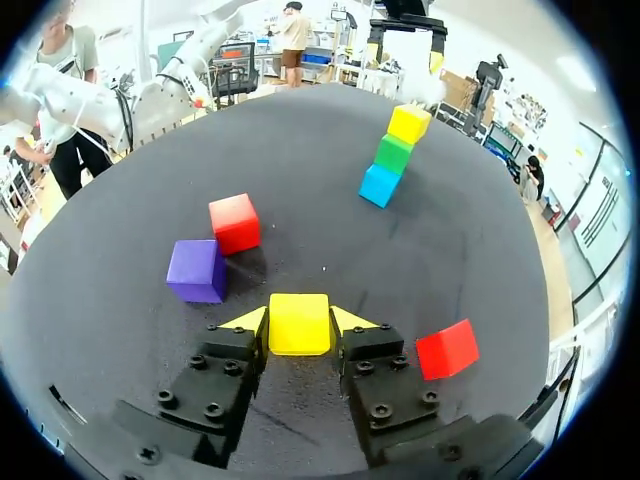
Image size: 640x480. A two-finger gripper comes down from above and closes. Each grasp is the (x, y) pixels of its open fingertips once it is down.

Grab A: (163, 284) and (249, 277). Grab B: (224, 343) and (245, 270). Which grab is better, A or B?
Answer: A

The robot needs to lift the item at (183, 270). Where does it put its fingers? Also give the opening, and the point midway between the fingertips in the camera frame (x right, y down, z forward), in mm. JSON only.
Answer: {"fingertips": [[166, 285], [243, 266]], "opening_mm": 59, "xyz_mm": [-70, 30, 130]}

